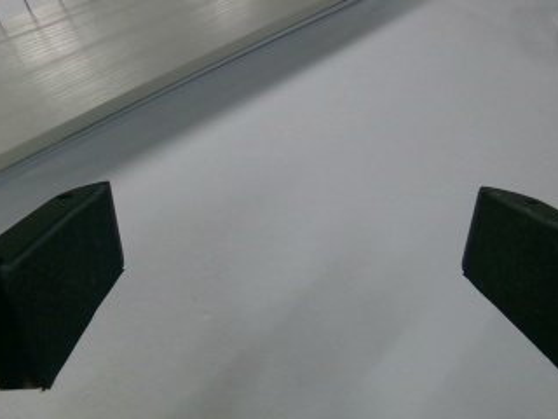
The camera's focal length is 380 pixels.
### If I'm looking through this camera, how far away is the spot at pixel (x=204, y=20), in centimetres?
Roughly 29 centimetres from the viewpoint.

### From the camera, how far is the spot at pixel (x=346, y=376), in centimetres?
It's roughly 15 centimetres from the lens.

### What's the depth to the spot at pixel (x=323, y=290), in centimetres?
Maybe 17 centimetres.

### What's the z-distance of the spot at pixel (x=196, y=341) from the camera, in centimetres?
16 centimetres from the camera.

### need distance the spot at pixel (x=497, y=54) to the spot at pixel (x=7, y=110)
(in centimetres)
Around 34 centimetres, point to point.

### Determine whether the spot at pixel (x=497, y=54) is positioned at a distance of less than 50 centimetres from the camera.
yes

